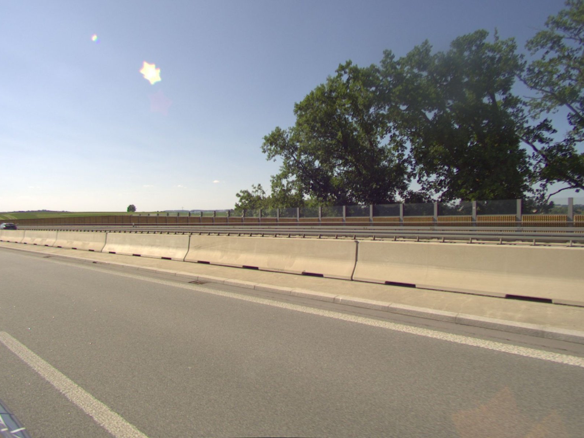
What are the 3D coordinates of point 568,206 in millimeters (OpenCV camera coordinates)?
(12711, -573, 17359)

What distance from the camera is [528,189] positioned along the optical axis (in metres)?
25.7

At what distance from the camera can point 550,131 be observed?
94.8 ft

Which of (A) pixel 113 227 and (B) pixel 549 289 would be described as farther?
(A) pixel 113 227

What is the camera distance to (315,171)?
30501 millimetres

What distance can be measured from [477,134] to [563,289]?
24.4 meters

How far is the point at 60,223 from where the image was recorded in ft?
192

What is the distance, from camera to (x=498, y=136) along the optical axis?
27972 millimetres

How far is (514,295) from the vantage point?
5863 millimetres

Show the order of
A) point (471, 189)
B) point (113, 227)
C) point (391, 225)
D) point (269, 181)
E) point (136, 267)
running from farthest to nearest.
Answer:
point (113, 227) → point (269, 181) → point (471, 189) → point (391, 225) → point (136, 267)

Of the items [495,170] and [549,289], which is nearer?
[549,289]

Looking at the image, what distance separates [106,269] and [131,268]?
3.77 ft

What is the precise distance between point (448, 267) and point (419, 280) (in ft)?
1.79

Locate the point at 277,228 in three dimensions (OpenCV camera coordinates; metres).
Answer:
(-1.07, 0.70, 26.95)

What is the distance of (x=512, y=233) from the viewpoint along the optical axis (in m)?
17.4

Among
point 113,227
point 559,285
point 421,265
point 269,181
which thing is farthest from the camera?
point 113,227

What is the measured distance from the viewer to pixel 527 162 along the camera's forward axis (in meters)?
24.0

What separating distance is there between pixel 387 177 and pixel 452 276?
2490 centimetres

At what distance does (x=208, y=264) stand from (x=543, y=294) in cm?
824

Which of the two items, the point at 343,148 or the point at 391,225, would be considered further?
the point at 343,148

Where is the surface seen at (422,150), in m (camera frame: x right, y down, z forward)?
(10.56, -5.43, 30.05)

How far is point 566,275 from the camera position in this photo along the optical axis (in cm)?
550

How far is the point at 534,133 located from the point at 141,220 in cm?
3938
